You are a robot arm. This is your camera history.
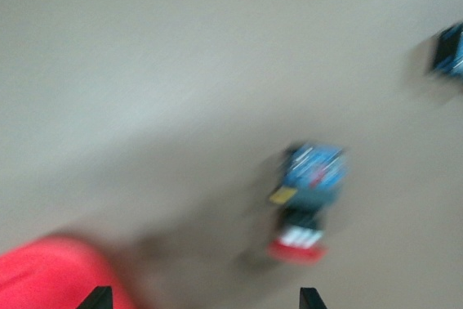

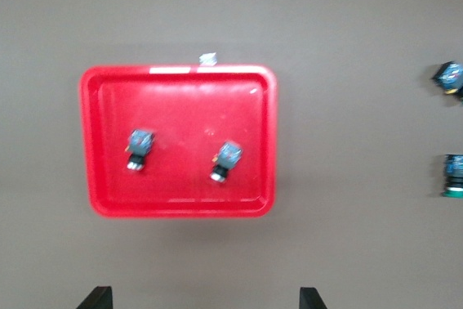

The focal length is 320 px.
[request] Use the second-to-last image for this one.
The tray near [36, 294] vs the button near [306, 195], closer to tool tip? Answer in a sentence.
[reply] I'd say the button.
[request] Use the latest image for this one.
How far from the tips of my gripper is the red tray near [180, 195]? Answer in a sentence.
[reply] It's 17.1 inches.
